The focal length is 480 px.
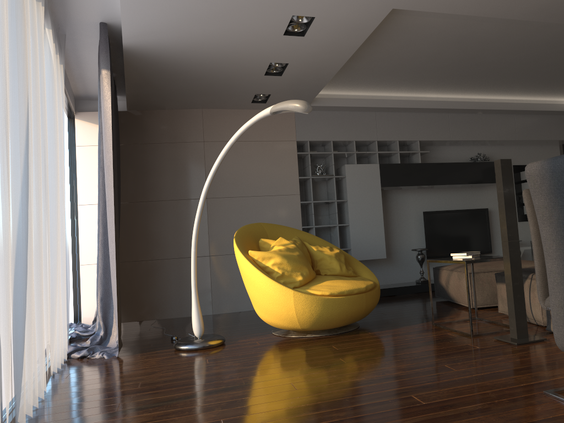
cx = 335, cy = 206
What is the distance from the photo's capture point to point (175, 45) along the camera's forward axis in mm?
4078

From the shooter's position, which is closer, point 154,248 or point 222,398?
point 222,398

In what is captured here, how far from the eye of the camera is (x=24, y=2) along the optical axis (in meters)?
2.39

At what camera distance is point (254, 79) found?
16.5 feet

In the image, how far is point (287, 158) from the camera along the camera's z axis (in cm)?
621

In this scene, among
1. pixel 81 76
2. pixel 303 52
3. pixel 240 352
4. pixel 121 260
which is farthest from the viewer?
pixel 121 260

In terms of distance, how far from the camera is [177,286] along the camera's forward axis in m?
5.73

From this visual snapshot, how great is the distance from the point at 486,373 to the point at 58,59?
3823 mm

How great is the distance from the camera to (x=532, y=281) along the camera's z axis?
12.5 ft

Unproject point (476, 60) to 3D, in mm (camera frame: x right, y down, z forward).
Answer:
(1593, -1647, 5452)

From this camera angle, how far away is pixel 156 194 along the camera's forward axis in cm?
578

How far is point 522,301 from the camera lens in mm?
3363

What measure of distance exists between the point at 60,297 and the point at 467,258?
309cm

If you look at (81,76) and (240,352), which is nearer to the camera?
(240,352)

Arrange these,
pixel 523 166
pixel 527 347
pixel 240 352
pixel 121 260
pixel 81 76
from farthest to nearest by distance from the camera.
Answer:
pixel 523 166, pixel 121 260, pixel 81 76, pixel 240 352, pixel 527 347

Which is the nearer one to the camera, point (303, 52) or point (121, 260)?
point (303, 52)

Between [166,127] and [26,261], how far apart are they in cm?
385

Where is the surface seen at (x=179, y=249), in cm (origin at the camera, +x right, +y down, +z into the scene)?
(-185, 51, 577)

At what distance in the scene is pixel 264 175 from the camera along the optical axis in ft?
20.0

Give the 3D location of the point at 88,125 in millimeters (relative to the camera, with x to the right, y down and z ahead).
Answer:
(-2915, -957, 5735)

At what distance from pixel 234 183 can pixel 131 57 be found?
2.08 meters

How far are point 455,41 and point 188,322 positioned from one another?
4.08m

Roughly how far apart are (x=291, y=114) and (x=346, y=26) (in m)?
2.46
